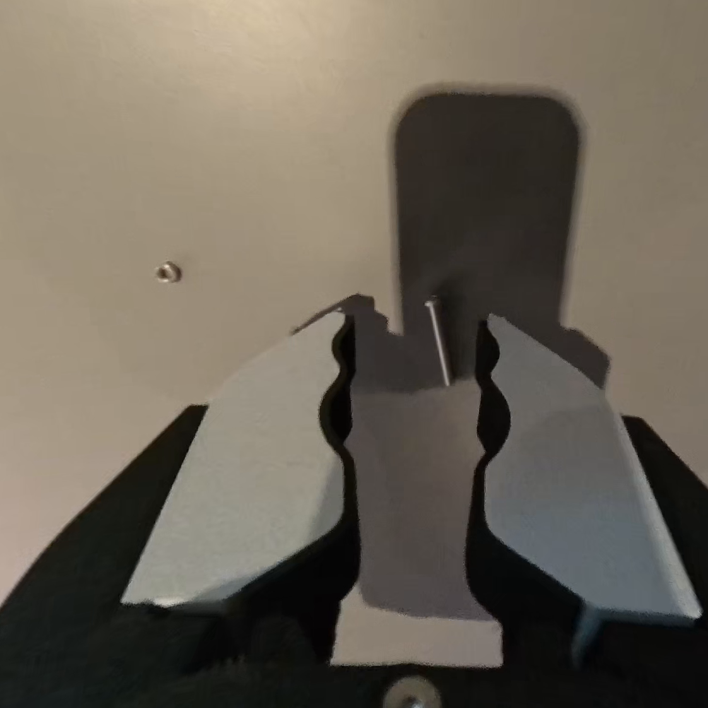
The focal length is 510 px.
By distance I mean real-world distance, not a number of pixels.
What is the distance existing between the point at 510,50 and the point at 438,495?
0.14 m

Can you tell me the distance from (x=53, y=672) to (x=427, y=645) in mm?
211

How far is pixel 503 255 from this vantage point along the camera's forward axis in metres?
0.14

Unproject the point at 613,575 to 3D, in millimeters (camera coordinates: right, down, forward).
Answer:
(34, 29, 62)

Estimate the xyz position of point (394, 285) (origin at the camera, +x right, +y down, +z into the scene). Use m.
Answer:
(0.013, -0.020, 0.147)

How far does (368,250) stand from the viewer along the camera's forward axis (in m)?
0.14

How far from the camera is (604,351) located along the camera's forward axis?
0.513ft

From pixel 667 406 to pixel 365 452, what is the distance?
0.354 ft

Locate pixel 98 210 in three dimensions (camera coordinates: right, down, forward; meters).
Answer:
(-0.063, -0.036, 0.139)

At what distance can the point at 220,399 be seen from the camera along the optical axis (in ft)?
0.32

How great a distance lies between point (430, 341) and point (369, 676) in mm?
113

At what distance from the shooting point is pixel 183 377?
0.535 ft

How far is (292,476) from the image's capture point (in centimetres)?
8.1

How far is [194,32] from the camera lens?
12.0 centimetres

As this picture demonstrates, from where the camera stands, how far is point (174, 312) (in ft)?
0.50

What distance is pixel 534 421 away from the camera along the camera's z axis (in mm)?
88
